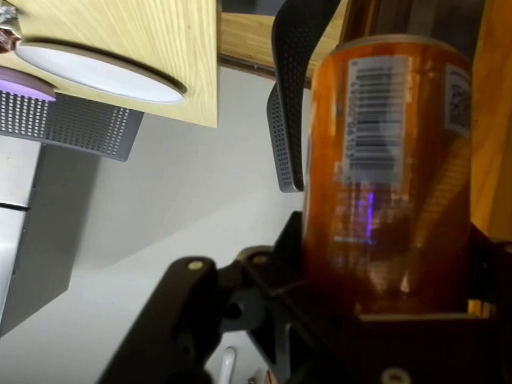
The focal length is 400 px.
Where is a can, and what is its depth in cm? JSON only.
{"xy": [386, 208], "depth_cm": 11.6}
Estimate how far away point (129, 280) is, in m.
2.537
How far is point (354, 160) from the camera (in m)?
0.121
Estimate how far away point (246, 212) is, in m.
2.657
